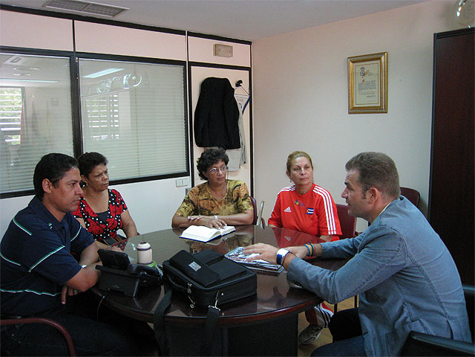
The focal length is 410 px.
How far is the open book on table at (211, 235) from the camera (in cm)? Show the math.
Edge pixels: (183, 231), (234, 231)
Actual span ≈ 33.1 cm
Apparent span = 234 - 183 = 51 px
Depth = focal length × actual span / apparent span = 410 × 33.1 / 51 = 266.1 cm
